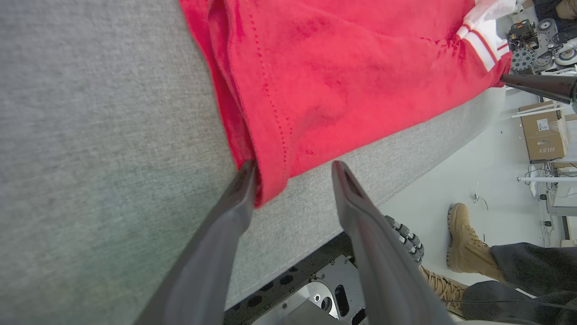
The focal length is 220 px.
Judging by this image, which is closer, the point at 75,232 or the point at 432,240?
the point at 75,232

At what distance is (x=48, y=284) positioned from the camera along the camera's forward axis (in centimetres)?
7.0

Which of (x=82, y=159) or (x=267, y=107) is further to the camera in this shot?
(x=267, y=107)

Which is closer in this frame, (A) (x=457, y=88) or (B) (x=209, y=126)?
(B) (x=209, y=126)

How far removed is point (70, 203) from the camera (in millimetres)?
72

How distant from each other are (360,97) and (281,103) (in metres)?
0.069

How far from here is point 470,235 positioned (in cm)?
95.4

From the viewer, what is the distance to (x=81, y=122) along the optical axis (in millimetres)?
73

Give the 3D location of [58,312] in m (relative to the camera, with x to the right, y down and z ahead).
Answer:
(-0.082, 0.056, 0.072)

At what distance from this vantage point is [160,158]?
8.7cm

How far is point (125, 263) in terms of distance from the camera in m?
0.083

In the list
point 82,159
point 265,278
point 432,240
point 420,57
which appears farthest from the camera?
point 432,240

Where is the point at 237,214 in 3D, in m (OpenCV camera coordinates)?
(-0.018, 0.021, 0.079)

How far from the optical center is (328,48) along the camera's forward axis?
0.123 metres

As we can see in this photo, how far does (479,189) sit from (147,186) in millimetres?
1705

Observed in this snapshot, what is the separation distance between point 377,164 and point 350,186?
9.5 centimetres

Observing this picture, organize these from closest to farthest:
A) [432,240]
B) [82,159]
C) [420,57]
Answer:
[82,159] → [420,57] → [432,240]

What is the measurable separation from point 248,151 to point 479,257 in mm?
1212

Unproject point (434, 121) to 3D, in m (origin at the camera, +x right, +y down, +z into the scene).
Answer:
(0.150, -0.035, 0.223)

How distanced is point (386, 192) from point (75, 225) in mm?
193

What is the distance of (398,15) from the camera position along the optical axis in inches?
6.70

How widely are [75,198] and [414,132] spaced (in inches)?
9.04

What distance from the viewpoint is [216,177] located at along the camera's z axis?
10.1cm
